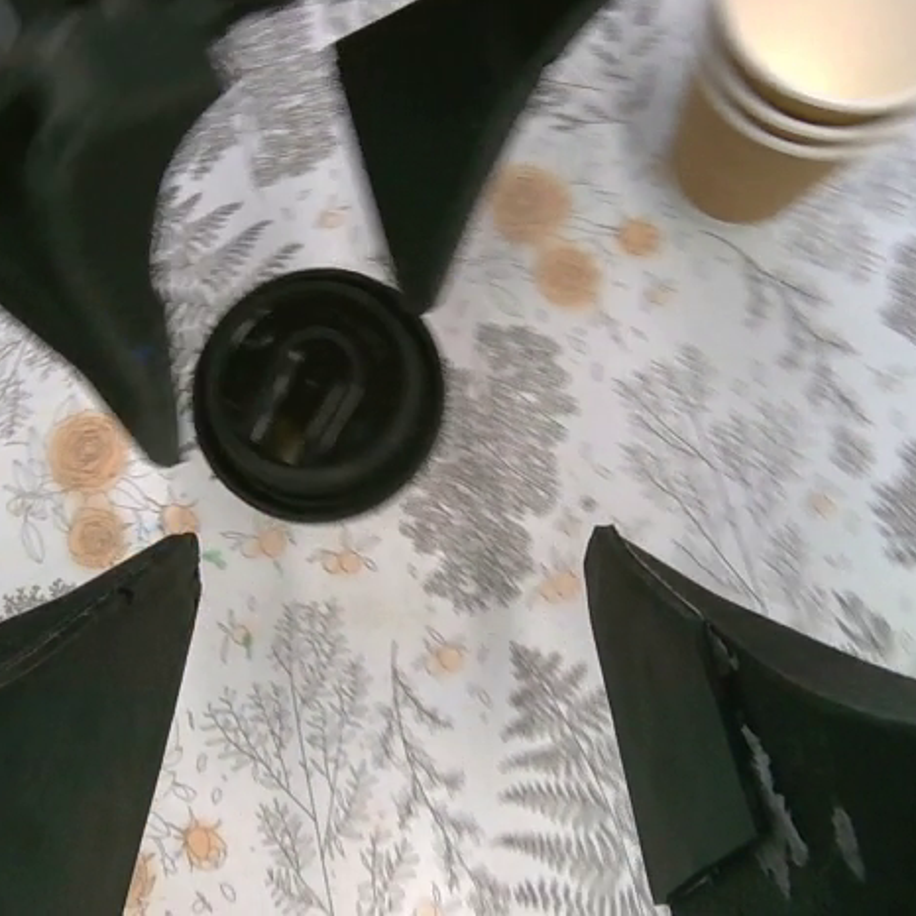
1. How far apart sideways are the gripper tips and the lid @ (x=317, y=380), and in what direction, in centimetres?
2.5 cm left
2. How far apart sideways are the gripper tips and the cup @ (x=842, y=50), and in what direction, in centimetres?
14.3 cm right
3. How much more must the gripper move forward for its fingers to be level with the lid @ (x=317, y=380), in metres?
approximately 0.094 m
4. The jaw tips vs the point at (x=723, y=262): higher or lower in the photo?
lower
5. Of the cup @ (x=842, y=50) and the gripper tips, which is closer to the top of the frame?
the cup @ (x=842, y=50)
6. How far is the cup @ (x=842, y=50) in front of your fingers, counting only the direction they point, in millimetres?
approximately 178 mm
